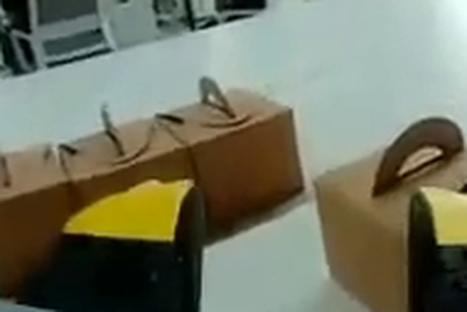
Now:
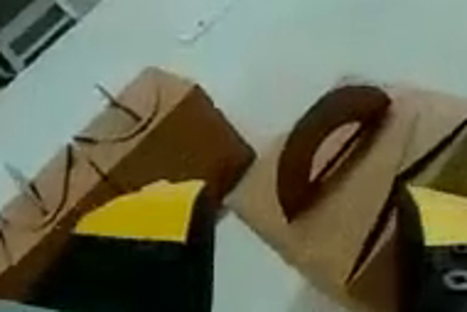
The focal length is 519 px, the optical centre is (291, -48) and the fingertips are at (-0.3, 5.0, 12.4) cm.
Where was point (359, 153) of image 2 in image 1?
[436, 171]
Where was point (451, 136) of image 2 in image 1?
out of view
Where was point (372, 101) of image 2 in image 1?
[453, 138]
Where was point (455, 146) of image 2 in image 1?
out of view
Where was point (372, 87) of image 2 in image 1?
[456, 126]
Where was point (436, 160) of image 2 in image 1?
out of view
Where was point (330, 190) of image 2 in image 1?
[406, 187]
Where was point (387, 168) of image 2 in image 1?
[456, 179]
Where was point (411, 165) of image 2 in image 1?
out of view
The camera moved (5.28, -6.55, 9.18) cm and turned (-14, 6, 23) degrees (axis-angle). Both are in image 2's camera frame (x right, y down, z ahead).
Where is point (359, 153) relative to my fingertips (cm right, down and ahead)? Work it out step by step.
Same point in image 1: (436, 171)
Lens distortion: large, but it mostly cancels out here
Without the rotation = (436, 171) rotated by (14, -6, -23) degrees = (417, -24)
Disparity in y = -24 - 153 = -177 px
Pixels from centre = -24 - (-48) = 24 px
Depth = (focal length * move down - pixels from centre * move ahead) / disparity = (519 * (-6.55) - 24 * 9.18) / (-177) = (-3399.45 - 220.32) / (-177) = -3619.77 / (-177) = 20.5 cm
Right of the camera ~ 2.9 cm
Down from the camera ~ 8.4 cm
From the fingertips = (right, down, depth) - fingertips = (2.9, 8.4, 20.5) - (-0.3, 5.0, 12.4) = (3.2, 3.4, 8.1) cm
Is that point where the fingertips would close? no
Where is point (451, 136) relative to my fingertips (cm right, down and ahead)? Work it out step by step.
Same point in image 1: out of view, so can't triangulate
Depth ~ 19.4 cm
Right of the camera ~ 6.5 cm
Down from the camera ~ 7.5 cm
From the fingertips = (right, down, depth) - fingertips = (6.5, 7.5, 19.4) - (-0.3, 5.0, 12.4) = (6.8, 2.5, 7.0) cm
Is that point where the fingertips would close? no
